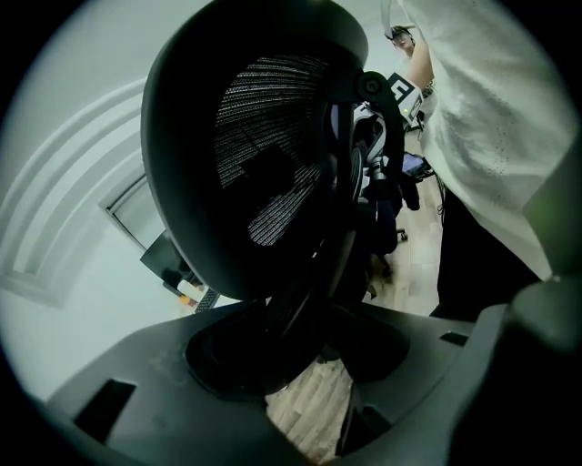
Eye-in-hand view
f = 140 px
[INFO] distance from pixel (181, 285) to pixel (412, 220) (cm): 191.1
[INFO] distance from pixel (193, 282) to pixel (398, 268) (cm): 150.8
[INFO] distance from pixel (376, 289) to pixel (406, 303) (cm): 23.4
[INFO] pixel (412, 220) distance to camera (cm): 106.4
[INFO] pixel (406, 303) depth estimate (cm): 71.0
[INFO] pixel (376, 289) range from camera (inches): 35.5
